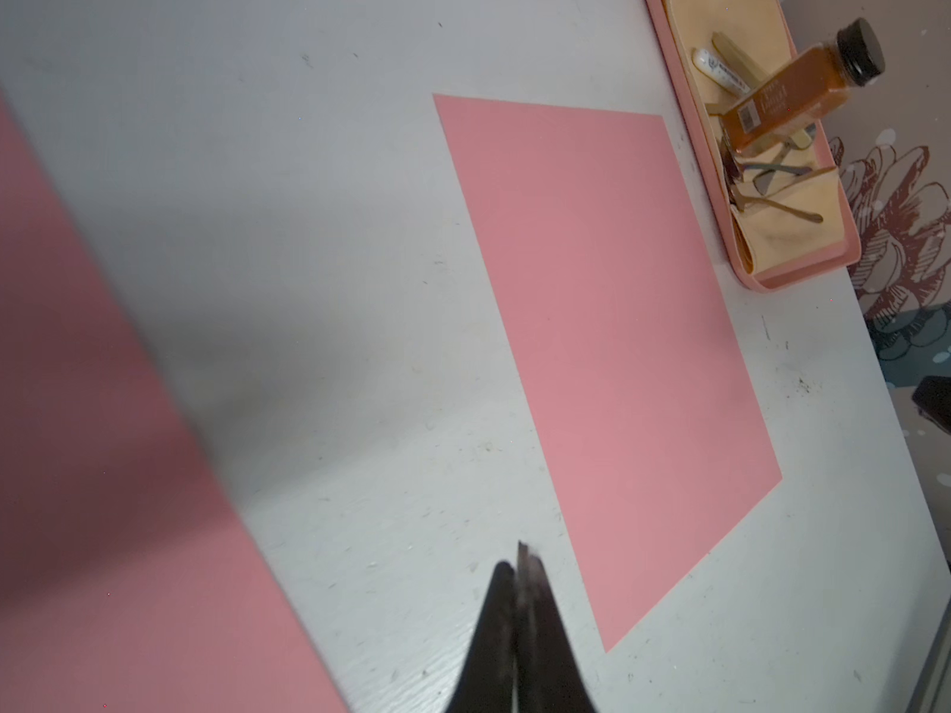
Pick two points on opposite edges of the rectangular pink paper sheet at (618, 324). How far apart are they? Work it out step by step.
Real size ≈ 29.5 cm
Endpoints: (551, 106), (693, 565)
Size in the image = √((693 − 551)² + (565 − 106)²) = 480 px
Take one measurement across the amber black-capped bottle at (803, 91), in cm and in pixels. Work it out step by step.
Real size ≈ 4.9 cm
Endpoints: (786, 64), (820, 117)
Size in the image = √((820 − 786)² + (117 − 64)²) = 63 px
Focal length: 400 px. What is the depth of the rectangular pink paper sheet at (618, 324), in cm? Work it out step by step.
Distance = focal length × real size ÷ size in the image = 400 × 29.5 ÷ 480 = 24.6 cm
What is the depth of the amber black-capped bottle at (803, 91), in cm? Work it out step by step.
Distance = focal length × real size ÷ size in the image = 400 × 4.9 ÷ 63 = 31.1 cm
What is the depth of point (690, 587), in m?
0.249
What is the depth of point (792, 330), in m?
0.379
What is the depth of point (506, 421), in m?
0.206
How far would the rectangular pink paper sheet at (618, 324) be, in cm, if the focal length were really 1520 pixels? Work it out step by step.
Distance = focal length × real size ÷ size in the image = 1520 × 29.5 ÷ 480 = 93.4 cm
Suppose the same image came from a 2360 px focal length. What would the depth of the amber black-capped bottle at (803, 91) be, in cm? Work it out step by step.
Distance = focal length × real size ÷ size in the image = 2360 × 4.9 ÷ 63 = 183.6 cm
